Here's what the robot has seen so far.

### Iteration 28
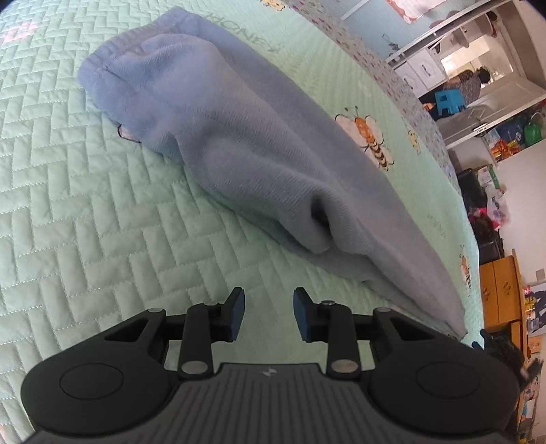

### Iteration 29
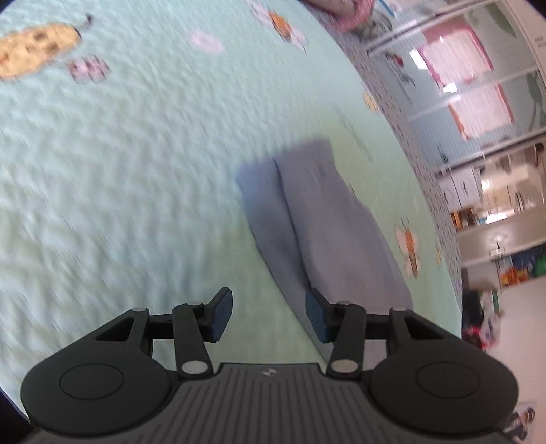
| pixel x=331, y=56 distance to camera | 55.4 cm |
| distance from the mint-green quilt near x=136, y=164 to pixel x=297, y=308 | 18.1 cm |
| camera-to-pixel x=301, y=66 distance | 39.3 cm |
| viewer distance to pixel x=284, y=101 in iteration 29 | 31.6 cm |
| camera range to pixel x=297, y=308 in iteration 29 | 22.4 cm |
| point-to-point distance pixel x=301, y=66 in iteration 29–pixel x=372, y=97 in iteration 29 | 42.4 cm |
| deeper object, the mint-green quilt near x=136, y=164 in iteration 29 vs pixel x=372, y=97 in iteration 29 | Pixel x=372, y=97 in iteration 29 |
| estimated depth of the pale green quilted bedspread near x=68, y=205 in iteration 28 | 12.0 cm |
